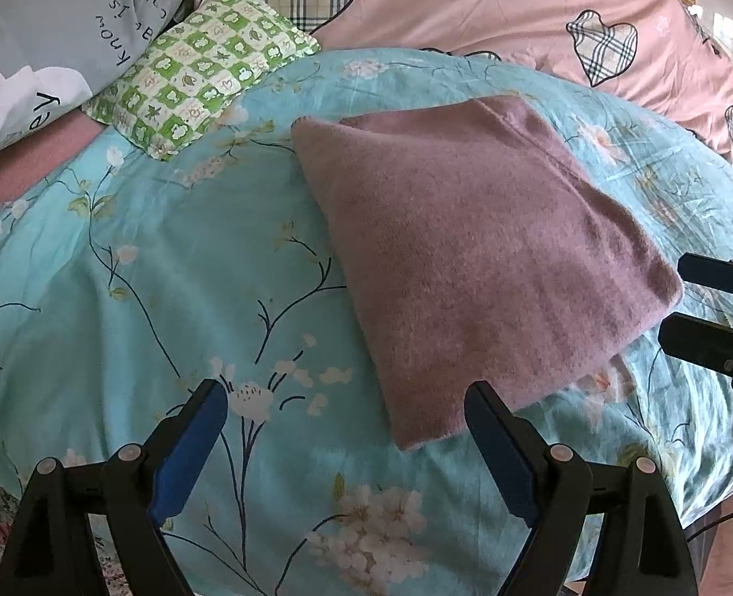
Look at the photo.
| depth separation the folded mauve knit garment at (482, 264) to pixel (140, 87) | 6.2 inches |
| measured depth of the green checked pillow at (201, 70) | 14.1 inches |
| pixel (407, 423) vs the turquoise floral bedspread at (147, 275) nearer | pixel (407, 423) |
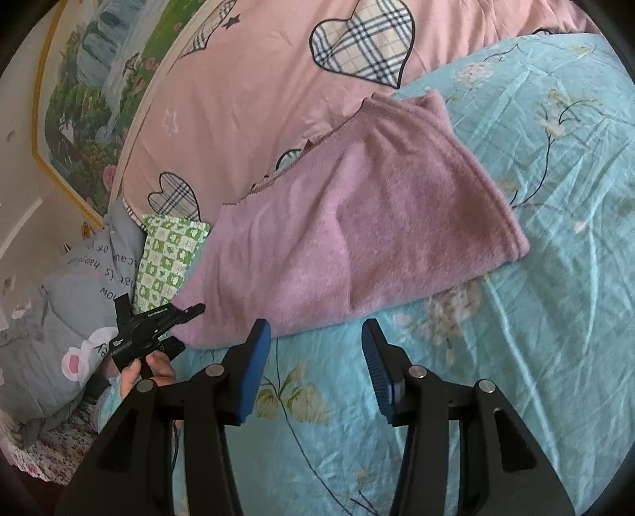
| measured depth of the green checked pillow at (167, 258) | 23.3 inches |
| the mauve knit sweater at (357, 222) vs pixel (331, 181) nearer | the mauve knit sweater at (357, 222) |
